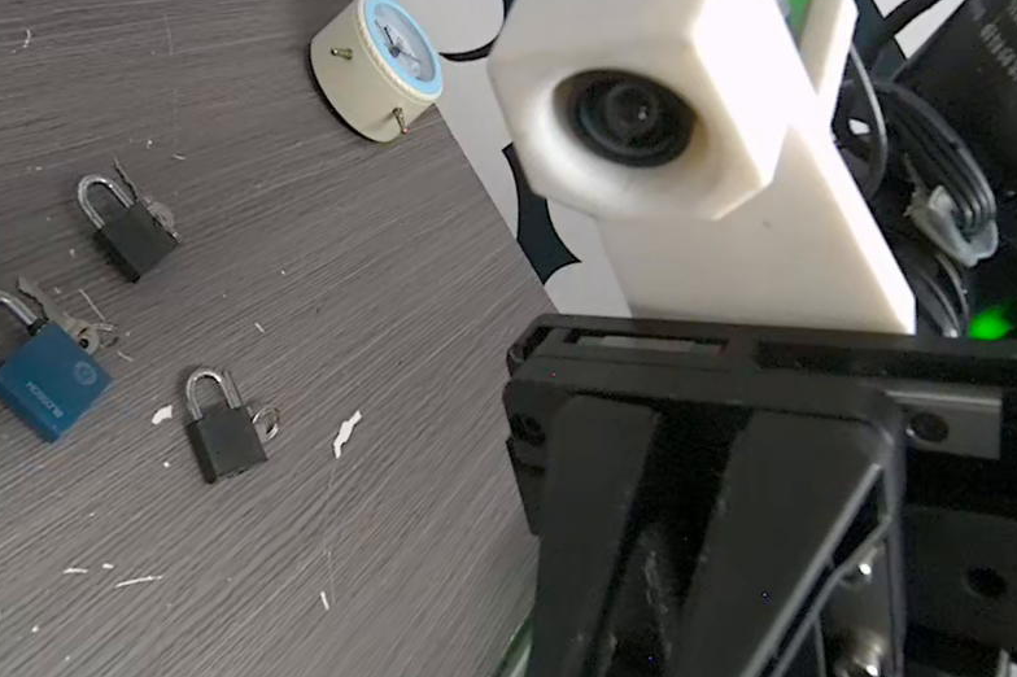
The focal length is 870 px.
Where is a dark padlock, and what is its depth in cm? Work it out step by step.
Location: (135, 234)
Edge pixels: (83, 177), (164, 259)
Apparent size = √((164 - 83)² + (259 - 177)²) = 115 px
Actual size ≈ 5.5 cm
Depth = focal length × actual size / apparent size = 870 × 5.5 / 115 = 41.6 cm
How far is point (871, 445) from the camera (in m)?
0.13
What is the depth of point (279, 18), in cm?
59.8
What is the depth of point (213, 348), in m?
0.44
